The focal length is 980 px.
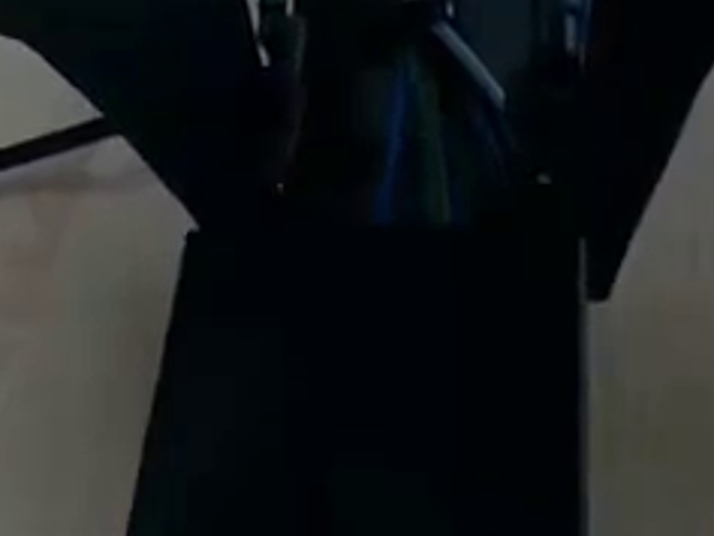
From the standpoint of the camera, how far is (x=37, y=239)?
166 millimetres

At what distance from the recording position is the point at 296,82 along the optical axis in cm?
12.8

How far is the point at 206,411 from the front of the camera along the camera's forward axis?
0.112 m

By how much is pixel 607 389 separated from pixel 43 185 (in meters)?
0.100

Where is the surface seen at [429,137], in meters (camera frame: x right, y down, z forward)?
(0.008, -0.016, 0.125)

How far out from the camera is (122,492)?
0.145m

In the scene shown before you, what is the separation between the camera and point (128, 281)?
0.525 ft

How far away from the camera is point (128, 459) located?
0.147 metres

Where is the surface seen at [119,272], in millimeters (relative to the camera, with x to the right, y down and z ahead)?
(-41, 1, 161)

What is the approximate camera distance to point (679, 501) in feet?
0.443

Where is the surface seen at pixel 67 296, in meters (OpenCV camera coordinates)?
(-0.049, 0.005, 0.160)

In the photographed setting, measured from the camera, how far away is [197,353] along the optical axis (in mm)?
115

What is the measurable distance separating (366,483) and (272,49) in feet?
0.210

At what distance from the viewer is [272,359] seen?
0.114 metres
